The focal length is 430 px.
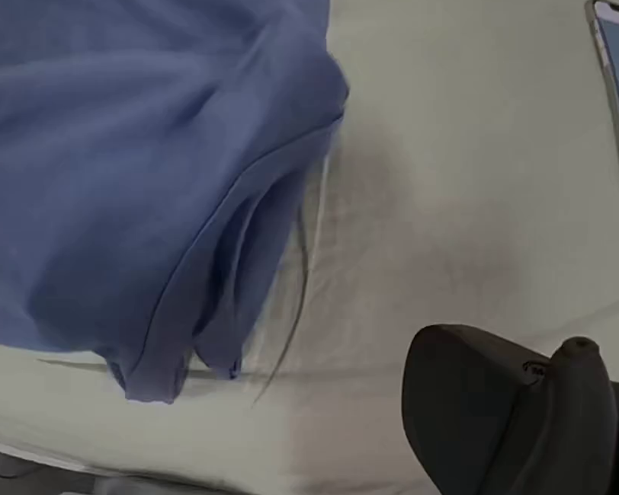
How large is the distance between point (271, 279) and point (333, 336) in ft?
0.115

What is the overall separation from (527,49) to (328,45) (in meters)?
0.123

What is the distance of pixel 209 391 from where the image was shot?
0.568ft

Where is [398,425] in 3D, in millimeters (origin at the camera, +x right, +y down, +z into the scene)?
(40, 74, 175)

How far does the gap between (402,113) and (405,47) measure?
42 mm

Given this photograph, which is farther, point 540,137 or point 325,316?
point 540,137

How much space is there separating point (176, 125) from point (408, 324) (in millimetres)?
144

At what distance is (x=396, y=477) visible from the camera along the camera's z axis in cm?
16.9

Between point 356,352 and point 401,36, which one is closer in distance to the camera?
point 356,352

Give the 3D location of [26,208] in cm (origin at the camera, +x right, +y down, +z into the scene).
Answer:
(-13.8, -1.4, 18.2)

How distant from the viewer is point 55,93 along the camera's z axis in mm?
194

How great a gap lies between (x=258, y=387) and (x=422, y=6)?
0.219 m

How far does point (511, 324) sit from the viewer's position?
0.187m

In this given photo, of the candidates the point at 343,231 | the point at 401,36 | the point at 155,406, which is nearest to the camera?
the point at 155,406

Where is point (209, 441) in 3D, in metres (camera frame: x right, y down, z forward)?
(-0.035, 0.082, 0.169)

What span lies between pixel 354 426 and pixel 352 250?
2.89 inches

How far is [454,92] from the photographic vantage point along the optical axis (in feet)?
0.704

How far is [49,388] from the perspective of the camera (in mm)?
166

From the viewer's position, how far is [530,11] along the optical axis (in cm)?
23.3

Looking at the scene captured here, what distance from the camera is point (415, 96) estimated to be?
0.212 meters

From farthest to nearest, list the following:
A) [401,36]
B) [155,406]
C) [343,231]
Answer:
[401,36] → [343,231] → [155,406]

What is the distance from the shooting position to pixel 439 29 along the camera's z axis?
0.735ft

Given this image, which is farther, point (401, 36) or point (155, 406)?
point (401, 36)
